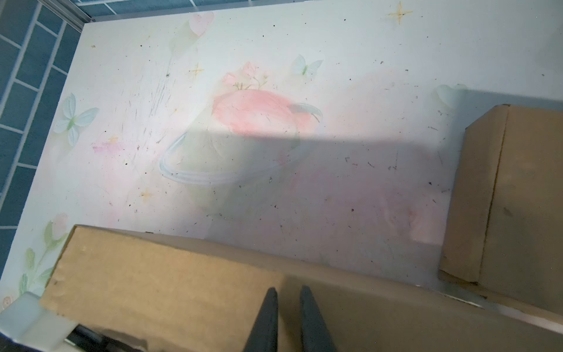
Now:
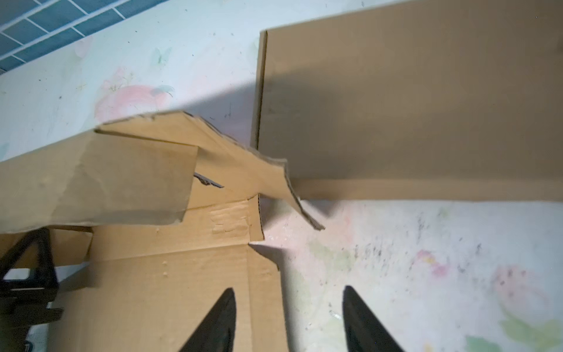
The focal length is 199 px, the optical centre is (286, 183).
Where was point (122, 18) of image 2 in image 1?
[250, 1]
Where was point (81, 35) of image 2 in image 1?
[192, 4]
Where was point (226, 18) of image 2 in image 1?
[401, 47]
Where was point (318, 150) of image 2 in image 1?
out of view
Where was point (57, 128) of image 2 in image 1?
[162, 111]
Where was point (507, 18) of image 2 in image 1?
out of view
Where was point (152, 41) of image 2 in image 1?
[295, 44]
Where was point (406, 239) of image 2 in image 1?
out of view
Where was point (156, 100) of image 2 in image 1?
[296, 119]
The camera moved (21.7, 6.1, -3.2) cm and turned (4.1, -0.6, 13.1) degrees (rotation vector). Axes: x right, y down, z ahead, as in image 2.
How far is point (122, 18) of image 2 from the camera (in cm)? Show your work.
Match in image 1: (250, 1)
Lens distortion: small, but non-square pixels can throw off triangulation
Depth by eye: about 43.3 cm
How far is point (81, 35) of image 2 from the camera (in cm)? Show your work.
Match in image 1: (192, 4)
Lens distortion: small, but non-square pixels can throw off triangulation
Depth by eye: about 46.4 cm
